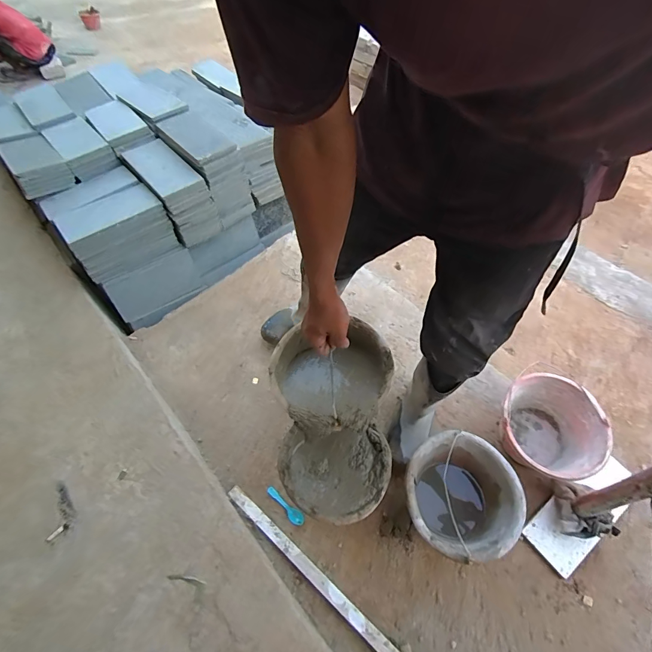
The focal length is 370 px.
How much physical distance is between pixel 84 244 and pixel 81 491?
69.3 centimetres

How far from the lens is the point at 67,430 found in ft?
3.161

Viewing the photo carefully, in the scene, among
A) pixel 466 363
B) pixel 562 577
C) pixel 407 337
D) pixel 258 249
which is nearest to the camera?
pixel 466 363

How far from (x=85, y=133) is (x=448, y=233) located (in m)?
1.420

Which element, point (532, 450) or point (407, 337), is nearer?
point (532, 450)

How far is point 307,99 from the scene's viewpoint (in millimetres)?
320

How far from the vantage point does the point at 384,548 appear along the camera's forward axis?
0.893 metres

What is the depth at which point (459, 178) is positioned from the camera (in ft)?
1.690

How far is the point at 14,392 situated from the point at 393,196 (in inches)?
44.36

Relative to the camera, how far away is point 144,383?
1.043m

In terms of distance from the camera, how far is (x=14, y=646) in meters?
0.737

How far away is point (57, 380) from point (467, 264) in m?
1.127

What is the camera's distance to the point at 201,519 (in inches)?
33.43

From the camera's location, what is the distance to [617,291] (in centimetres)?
136.7

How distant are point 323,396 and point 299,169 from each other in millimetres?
515

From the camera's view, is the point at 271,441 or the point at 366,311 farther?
the point at 366,311

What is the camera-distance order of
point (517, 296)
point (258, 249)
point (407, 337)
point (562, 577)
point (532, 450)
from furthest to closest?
point (258, 249) → point (407, 337) → point (532, 450) → point (562, 577) → point (517, 296)

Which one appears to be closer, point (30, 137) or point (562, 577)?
point (562, 577)

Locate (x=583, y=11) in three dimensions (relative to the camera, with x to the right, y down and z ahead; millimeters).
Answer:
(158, -193, 226)

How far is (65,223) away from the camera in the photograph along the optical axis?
3.618 ft

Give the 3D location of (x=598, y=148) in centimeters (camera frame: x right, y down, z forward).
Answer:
(26.7, -17.5, 36.1)

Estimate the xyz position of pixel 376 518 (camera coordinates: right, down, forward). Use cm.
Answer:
(12.7, 48.6, 92.8)

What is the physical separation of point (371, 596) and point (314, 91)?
97.9 centimetres
